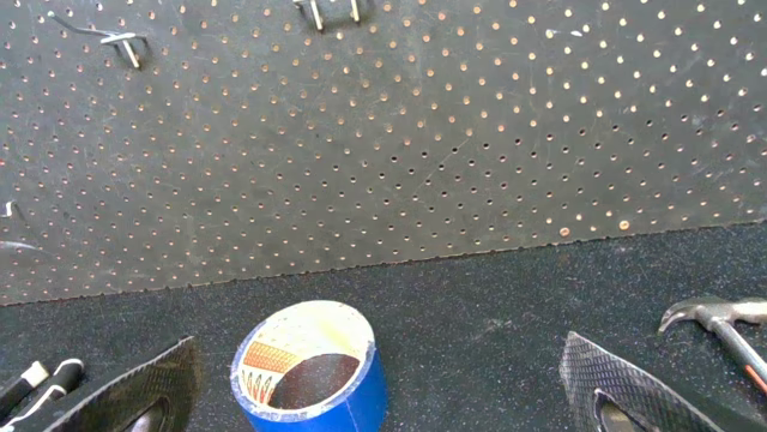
[INFO] Cam view up-or-down from the gripper axis for the blue tape roll at pixel <309, 372>: down
[INFO] the hammer at pixel <713, 318> lateral side relative to the gripper: right
[INFO] TCP to the blue tape roll at pixel <309, 372> along tool axis (cm): 12.1
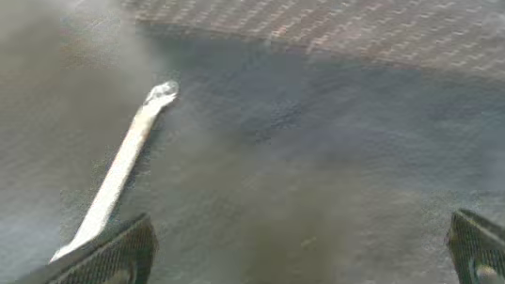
[INFO] the wrench at pixel <119, 173> lateral side relative to the gripper: left
[INFO] TCP to the wrench at pixel <119, 173> along tool axis (cm): 15.7
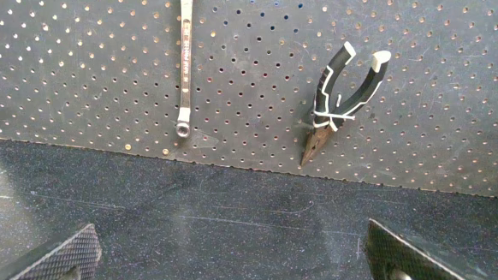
[INFO] the pegboard at pixel <69, 58> lateral side relative to the gripper: left
[INFO] TCP to the pegboard at pixel <69, 58> along tool axis (cm): 25.6
